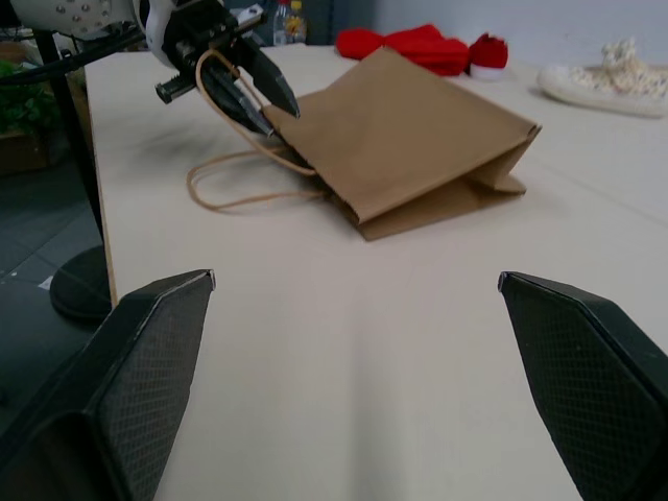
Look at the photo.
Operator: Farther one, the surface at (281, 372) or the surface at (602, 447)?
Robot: The surface at (281, 372)
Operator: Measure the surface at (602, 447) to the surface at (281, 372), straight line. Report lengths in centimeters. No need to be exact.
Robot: Approx. 14 cm
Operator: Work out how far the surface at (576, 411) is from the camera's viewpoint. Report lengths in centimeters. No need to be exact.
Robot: Approx. 7 cm
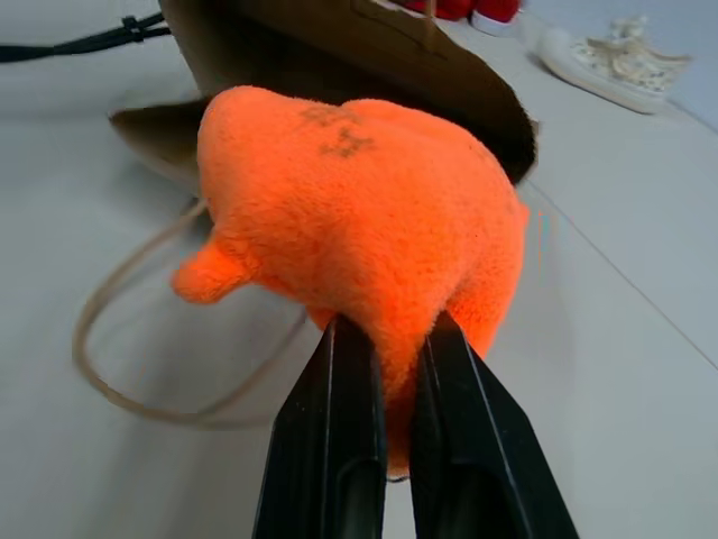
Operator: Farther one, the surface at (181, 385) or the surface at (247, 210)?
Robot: The surface at (181, 385)
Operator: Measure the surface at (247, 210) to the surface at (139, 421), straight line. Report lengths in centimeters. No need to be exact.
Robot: Approx. 12 cm
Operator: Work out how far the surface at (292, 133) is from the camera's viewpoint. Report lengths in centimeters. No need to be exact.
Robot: Approx. 9 cm
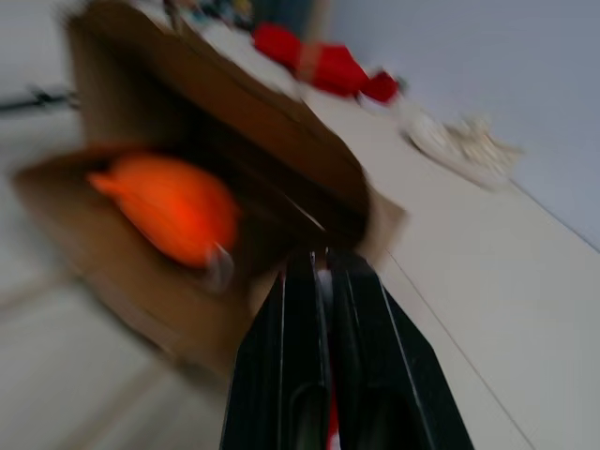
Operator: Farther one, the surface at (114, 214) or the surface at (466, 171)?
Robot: The surface at (466, 171)
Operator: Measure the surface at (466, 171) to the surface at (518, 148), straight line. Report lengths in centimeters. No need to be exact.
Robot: Approx. 9 cm
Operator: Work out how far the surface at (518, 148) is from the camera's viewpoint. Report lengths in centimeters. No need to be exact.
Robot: Approx. 57 cm
